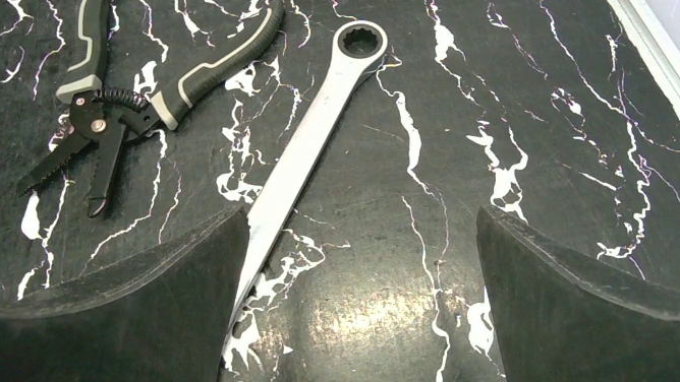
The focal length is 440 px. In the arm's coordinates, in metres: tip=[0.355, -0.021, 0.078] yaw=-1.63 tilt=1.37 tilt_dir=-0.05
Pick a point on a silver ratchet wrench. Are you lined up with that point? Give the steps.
Silver ratchet wrench: pixel (360, 37)
Where the gripper would land if it went straight down: (365, 265)
Gap right in the image ≈ -0.002 m
Gap up in the image ≈ 0.136 m
Image right, in the arm's axes = (cos(yaw), sin(yaw)) = (cos(-1.63), sin(-1.63)) = (-0.059, -0.998)
Image up, in the arm's axes = (-sin(yaw), cos(yaw)) = (0.998, -0.059)
Move = gap right × image right + gap up × image up = -0.002 × (-0.059, -0.998) + 0.136 × (0.998, -0.059) = (0.136, -0.006) m
Goal = tip + move = (0.355, -0.021) + (0.136, -0.006) = (0.491, -0.027) m
Length of the move = √(0.136² + (-0.006)²) = 0.136 m
Lined up (within 0.02 m)? 0.136 ≥ 0.02, so no
